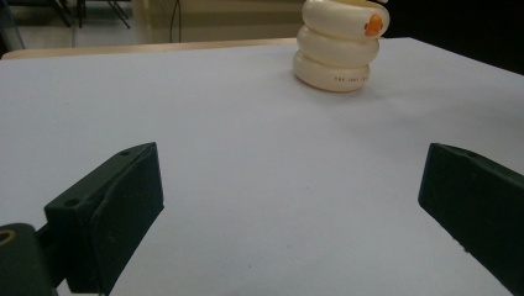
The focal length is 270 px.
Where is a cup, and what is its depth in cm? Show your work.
Location: (339, 52)
Edges: (297, 36), (377, 51)
Size in pixels = sqrt((377 - 297)^2 + (51 - 36)^2) = 81 px
Real size ≈ 9.8 cm
Distance = focal length * real size / size in pixels = 270 * 9.8 / 81 = 32.7 cm
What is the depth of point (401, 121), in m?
0.303
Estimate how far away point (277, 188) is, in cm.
19.7
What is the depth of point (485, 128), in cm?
31.4
